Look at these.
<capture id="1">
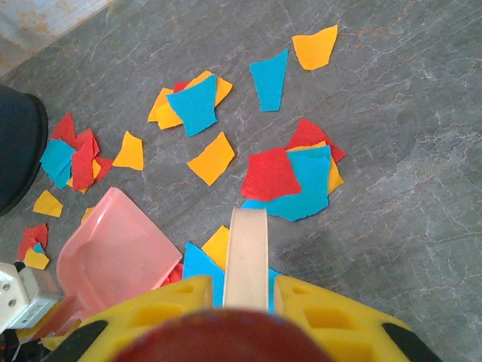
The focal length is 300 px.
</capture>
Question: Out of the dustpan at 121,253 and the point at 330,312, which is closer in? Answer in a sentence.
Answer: The point at 330,312 sits closer.

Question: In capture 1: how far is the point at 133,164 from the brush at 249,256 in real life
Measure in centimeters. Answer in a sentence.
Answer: It's about 28.5cm.

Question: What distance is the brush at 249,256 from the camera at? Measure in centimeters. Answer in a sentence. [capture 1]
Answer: I'd say 15.4cm.

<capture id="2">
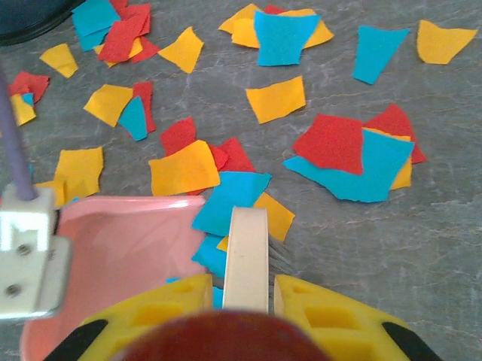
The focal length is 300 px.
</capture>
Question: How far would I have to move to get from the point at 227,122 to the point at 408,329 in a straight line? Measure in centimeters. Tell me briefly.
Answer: Roughly 25.7cm in a straight line.

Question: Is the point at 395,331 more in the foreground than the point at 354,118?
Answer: yes

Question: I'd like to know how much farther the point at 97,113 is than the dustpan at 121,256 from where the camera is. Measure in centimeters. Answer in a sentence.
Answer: It's 7.1cm deeper.

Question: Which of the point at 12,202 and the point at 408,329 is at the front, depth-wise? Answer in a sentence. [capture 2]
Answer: The point at 408,329 is closest.

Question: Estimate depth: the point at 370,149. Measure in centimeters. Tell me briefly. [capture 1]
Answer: Maybe 26.9cm.

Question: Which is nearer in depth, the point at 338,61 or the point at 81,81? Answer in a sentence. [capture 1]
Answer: It's the point at 338,61.

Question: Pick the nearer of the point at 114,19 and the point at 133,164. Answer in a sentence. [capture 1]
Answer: The point at 133,164 is nearer.

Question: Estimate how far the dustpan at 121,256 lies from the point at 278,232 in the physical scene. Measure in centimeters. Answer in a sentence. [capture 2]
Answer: It comes to 14.3cm.

